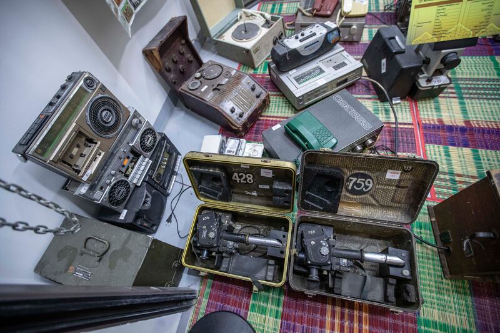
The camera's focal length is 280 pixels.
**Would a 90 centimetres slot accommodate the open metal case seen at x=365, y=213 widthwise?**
yes

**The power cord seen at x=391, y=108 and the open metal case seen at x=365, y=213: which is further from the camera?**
power cord

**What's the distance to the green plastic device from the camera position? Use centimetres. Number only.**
107.8

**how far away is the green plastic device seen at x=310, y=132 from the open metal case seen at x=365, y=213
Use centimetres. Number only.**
34.9

